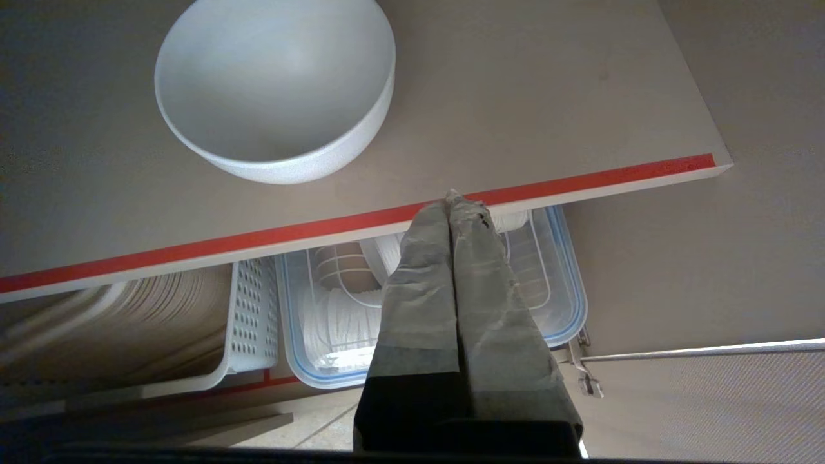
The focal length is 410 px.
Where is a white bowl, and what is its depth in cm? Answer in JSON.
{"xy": [276, 66], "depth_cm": 22.6}
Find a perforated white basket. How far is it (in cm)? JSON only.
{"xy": [250, 345], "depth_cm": 49.3}
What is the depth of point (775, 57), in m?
0.202
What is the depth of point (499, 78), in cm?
25.3
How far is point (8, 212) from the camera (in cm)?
24.3
